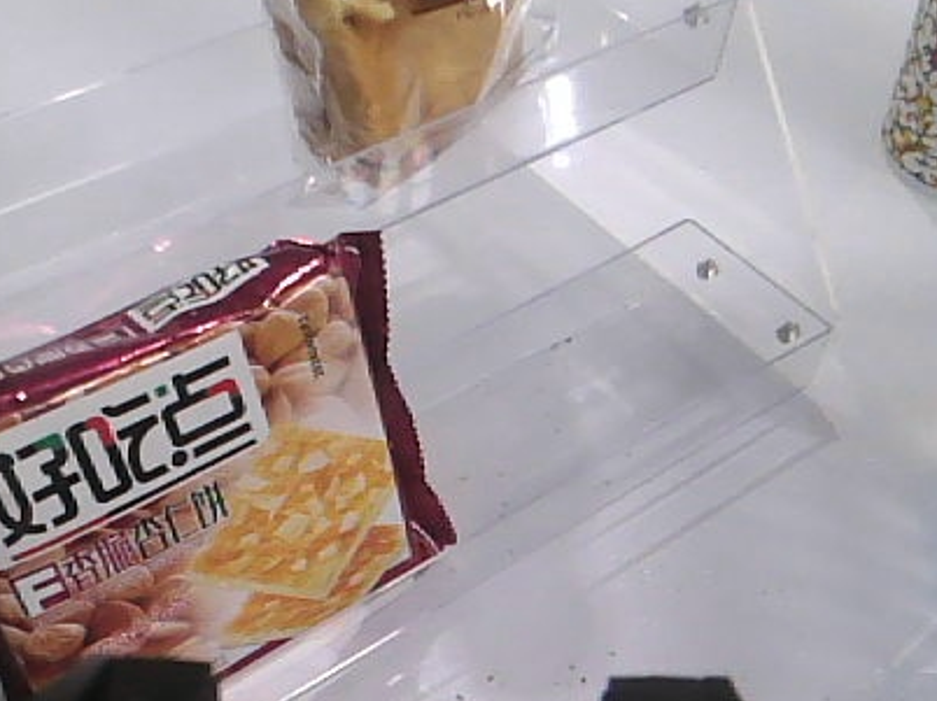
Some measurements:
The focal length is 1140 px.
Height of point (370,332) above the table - 10.4 centimetres
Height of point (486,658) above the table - 0.0 centimetres
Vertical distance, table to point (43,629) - 7.3 centimetres
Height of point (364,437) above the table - 7.8 centimetres
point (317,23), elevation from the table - 15.9 centimetres
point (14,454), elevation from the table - 12.1 centimetres
